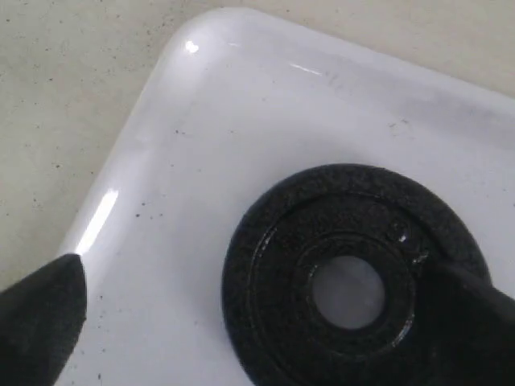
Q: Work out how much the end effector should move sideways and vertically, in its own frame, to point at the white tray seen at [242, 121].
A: left 4 millimeters, up 34 millimeters
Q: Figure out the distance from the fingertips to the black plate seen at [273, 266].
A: about 22 millimeters
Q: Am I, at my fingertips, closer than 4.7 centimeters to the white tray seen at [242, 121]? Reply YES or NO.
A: NO
